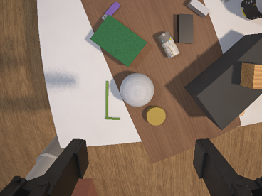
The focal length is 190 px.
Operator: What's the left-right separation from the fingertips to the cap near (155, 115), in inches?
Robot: My estimate is 1.2 in right.
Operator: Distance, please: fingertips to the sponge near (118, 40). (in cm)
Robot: 26.6 cm from the fingertips.
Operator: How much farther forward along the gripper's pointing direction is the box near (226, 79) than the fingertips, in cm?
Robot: That'd be 20.3 cm.
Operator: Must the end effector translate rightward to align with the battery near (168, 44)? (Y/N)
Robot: Y
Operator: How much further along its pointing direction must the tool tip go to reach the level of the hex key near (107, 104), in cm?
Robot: 27.4 cm from the fingertips.
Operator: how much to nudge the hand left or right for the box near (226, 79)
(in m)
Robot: 0.157 m right, more or less.
